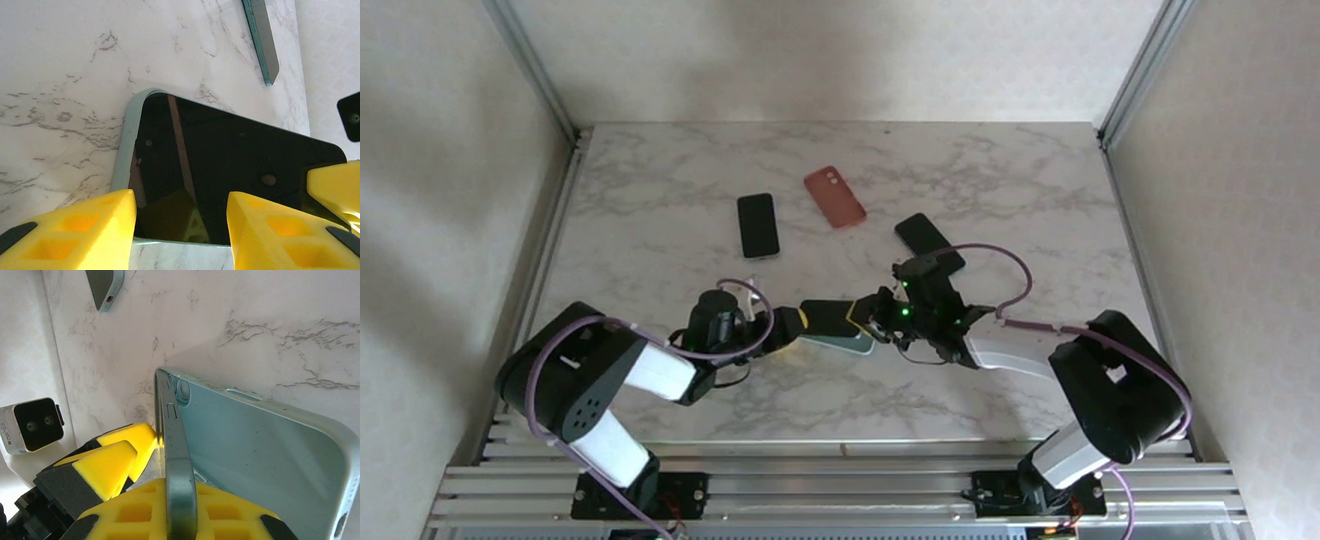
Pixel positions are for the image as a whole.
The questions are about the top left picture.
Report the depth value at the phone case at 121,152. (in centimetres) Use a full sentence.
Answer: The phone case at 121,152 sits 10.2 centimeters from the camera.
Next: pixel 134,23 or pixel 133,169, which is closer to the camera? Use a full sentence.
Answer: Comparing how far pixel 134,23 and pixel 133,169 are from the camera, the nearer is pixel 133,169.
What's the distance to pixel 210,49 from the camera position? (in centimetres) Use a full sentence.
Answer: Seen from the camera, pixel 210,49 lies at a depth of 19.1 centimeters.
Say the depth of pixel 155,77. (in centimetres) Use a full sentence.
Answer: The picture puts pixel 155,77 at a depth of 13.1 centimeters.
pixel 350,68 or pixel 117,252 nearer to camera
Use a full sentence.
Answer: Comparing pixel 350,68 with pixel 117,252, the nearer to the camera is pixel 117,252.
